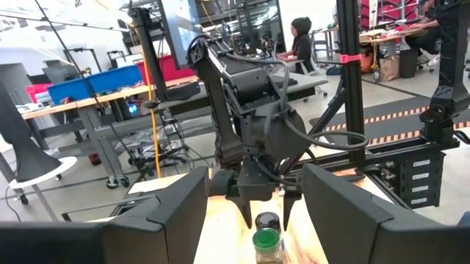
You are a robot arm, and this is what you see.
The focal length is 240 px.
| Euclidean distance to the black lid @ (266, 221) from fingertips | 0.337 m |
